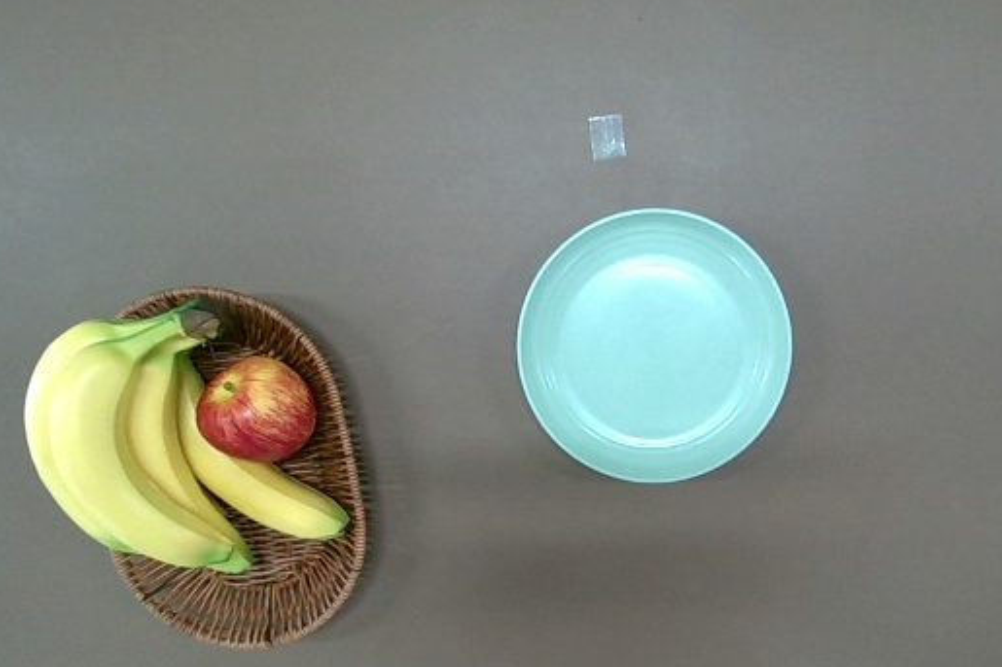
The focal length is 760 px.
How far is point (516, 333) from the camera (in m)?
0.569
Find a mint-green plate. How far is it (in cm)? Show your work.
Pixel: (652, 331)
Edges: (518, 345), (790, 345)
Apparent span = 790 - 518 = 272 px
Actual span ≈ 19.5 cm
Depth = focal length · actual span / apparent span = 760 · 19.5 / 272 = 54.5 cm
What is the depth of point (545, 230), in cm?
55.5
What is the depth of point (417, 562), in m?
0.603
